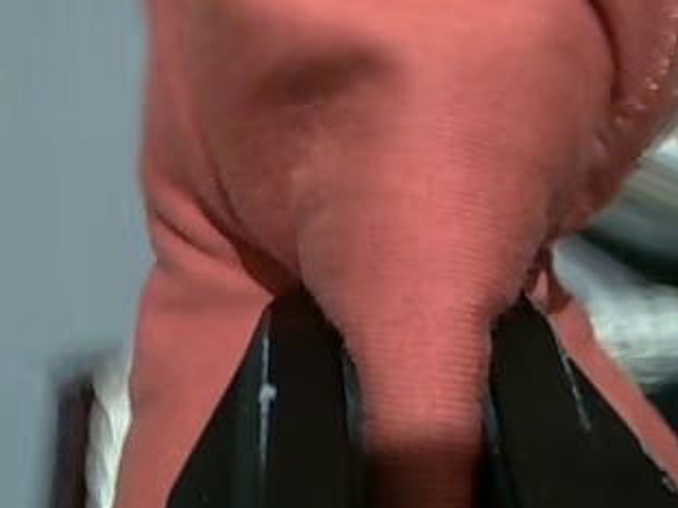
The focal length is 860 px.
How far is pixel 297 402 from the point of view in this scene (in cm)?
9.0

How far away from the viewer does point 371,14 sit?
0.320 feet

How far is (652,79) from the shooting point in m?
0.108

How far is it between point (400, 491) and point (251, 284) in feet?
0.141

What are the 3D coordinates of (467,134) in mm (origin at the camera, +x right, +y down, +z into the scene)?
(14, -14, 97)

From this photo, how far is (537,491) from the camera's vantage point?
78mm

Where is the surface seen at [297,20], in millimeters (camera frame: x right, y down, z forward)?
(-5, -27, 99)

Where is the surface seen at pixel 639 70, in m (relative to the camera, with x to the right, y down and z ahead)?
(0.037, -0.023, 0.107)

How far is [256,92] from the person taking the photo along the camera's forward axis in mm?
106

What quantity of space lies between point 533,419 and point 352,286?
25mm

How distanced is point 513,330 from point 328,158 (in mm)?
30

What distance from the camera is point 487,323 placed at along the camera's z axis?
3.87 inches

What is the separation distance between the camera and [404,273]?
0.097m

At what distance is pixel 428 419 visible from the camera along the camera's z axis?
9.3cm

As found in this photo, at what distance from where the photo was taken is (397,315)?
9.6 cm

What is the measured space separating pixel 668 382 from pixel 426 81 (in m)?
0.237
